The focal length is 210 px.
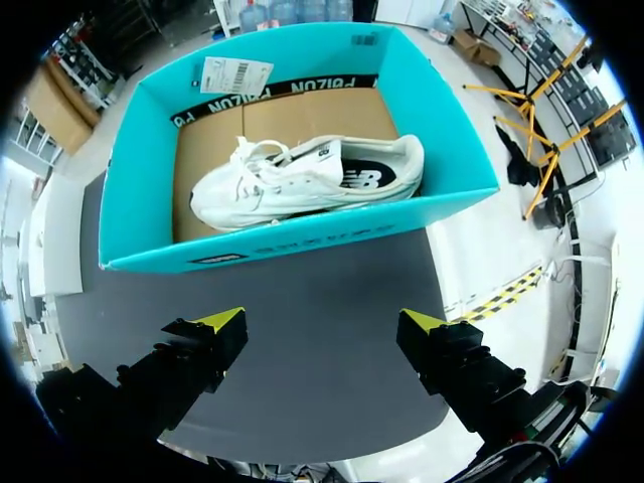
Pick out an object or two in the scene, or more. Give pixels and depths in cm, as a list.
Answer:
- white paper tag [236,73]: 24.1 cm

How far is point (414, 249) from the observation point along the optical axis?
0.948ft

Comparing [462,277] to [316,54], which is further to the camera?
[462,277]

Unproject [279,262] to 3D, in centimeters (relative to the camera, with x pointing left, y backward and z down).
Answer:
(5.9, -28.4, 3.5)

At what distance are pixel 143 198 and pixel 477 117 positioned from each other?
2098 mm

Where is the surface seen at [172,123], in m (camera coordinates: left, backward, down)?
(0.280, -0.283, -0.211)

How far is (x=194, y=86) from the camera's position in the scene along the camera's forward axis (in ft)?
0.762

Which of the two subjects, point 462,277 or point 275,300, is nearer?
point 275,300

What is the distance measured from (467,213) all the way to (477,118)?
37.63 inches

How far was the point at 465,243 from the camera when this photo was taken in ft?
3.529

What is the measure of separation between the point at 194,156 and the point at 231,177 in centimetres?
15.6

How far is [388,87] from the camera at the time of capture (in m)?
0.281

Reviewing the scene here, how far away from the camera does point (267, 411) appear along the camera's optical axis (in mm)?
245

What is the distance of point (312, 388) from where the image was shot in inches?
10.02

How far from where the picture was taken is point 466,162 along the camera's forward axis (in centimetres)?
17.8

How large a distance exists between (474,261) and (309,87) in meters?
1.280

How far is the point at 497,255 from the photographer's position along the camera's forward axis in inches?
41.89

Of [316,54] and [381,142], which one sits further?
[316,54]
